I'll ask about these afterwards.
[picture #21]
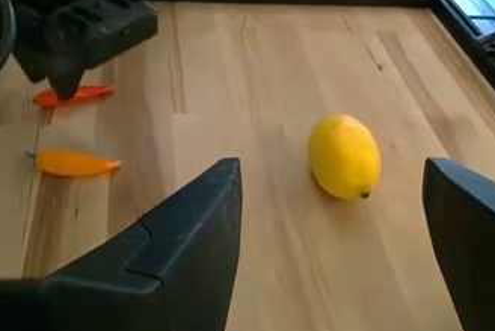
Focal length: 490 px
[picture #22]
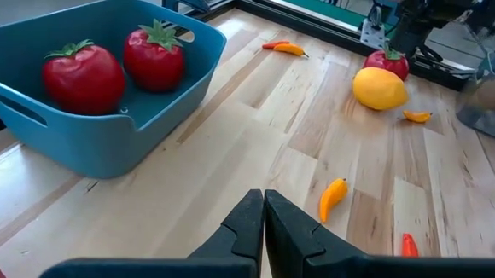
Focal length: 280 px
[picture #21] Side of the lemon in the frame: right.
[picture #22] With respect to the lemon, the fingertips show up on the left side of the frame.
